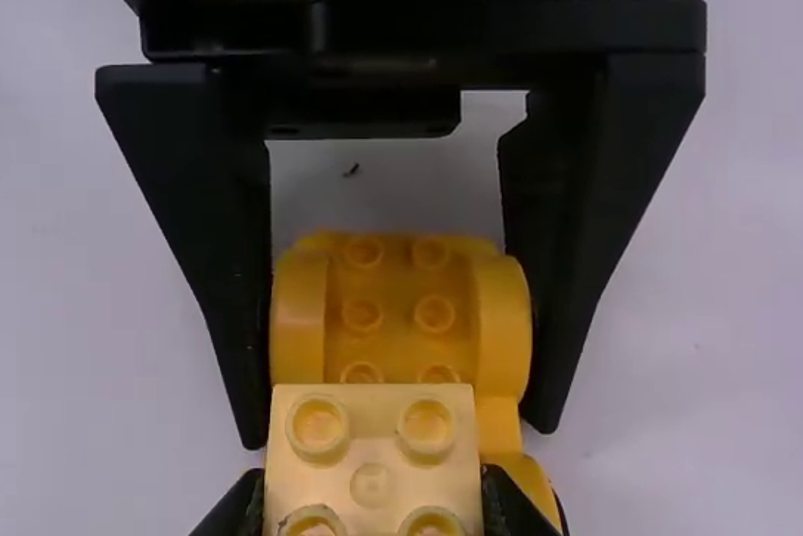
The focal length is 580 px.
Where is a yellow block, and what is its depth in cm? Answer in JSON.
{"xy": [372, 524], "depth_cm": 8.1}
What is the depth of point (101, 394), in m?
0.145
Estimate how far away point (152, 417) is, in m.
0.142
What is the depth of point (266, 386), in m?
0.120
